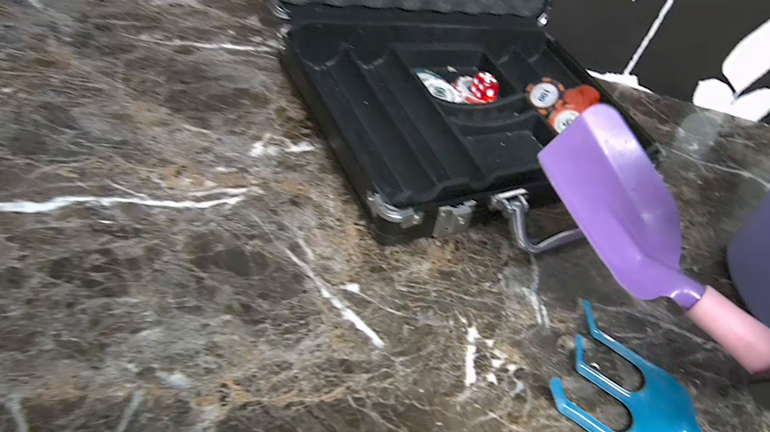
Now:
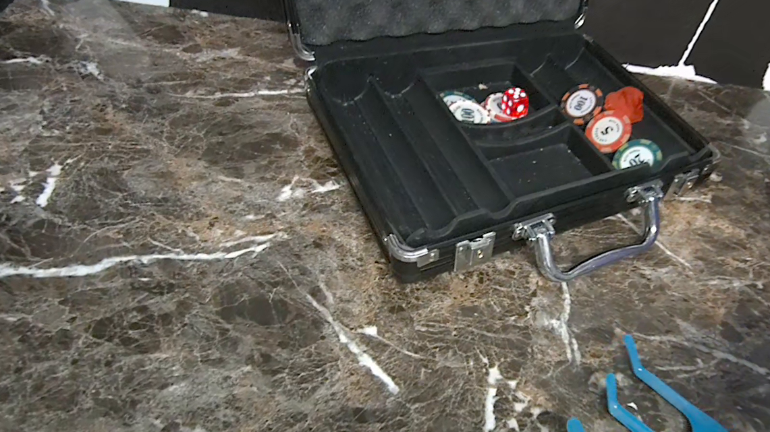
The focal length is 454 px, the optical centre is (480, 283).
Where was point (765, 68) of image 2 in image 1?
[696, 85]
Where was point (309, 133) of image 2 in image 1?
[279, 93]
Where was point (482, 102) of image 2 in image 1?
[452, 83]
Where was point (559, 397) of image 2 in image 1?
[531, 356]
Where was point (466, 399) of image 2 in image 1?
[448, 355]
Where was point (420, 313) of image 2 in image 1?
[401, 274]
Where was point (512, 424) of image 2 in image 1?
[491, 378]
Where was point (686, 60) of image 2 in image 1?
[631, 70]
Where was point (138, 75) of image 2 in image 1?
[83, 9]
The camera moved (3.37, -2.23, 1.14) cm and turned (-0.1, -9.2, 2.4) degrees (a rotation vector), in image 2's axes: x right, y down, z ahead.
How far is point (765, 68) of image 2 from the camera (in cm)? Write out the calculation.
In image 1: (696, 85)
Lens distortion: small, but non-square pixels can throw off triangulation
Depth by eye ≈ 57.6 cm
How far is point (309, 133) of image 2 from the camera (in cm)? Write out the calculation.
In image 1: (279, 93)
Lens distortion: small, but non-square pixels can throw off triangulation
Depth by eye ≈ 37.0 cm
